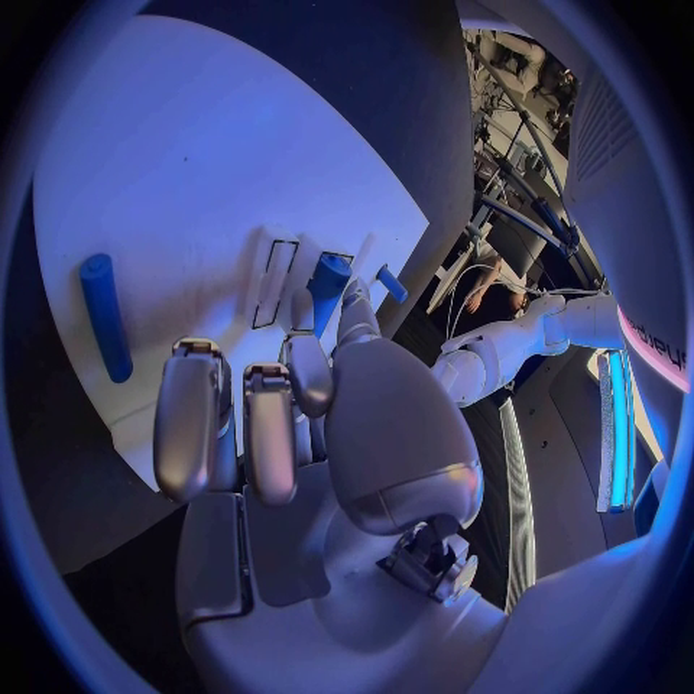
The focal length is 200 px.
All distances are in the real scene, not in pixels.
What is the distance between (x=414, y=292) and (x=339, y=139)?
49.7cm

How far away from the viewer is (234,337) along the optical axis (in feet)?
0.429

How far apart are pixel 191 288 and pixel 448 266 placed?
1.733m

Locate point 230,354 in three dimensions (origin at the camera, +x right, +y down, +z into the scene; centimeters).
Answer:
(-8.7, 0.5, 13.8)

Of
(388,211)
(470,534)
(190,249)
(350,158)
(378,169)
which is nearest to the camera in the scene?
(190,249)

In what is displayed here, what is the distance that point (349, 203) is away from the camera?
0.432 feet

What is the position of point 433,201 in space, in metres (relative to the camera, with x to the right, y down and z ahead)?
(0.137, -0.175, 0.244)

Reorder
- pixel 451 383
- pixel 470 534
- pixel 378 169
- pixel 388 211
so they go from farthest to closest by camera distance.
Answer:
1. pixel 470 534
2. pixel 451 383
3. pixel 388 211
4. pixel 378 169

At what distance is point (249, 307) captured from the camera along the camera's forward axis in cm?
11.9

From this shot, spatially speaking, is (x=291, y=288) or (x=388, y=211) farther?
(x=388, y=211)

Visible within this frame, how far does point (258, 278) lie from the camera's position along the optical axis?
107 mm

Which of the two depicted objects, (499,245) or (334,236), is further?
(499,245)

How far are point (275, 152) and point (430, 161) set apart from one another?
0.190m

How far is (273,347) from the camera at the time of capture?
0.179 m

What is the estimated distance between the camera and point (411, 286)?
0.460m

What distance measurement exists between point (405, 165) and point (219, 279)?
0.177m

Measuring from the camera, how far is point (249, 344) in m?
0.149

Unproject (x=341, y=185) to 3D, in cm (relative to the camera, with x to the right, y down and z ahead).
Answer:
(0.0, -8.8, 11.6)

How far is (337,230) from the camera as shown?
0.467 ft

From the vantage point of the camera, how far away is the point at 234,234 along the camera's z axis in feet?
0.280

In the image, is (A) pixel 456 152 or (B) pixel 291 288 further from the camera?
(A) pixel 456 152

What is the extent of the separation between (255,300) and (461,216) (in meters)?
0.549

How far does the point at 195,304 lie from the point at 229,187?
5.4cm
